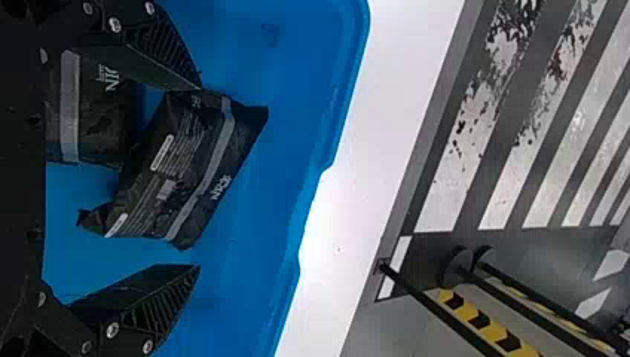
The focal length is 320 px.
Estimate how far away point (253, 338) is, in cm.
27.6
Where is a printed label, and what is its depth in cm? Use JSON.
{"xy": [167, 145], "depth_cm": 19.8}
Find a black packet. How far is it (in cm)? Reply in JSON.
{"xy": [184, 161], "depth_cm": 21.2}
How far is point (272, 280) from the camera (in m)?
0.26
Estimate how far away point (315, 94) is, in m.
0.23
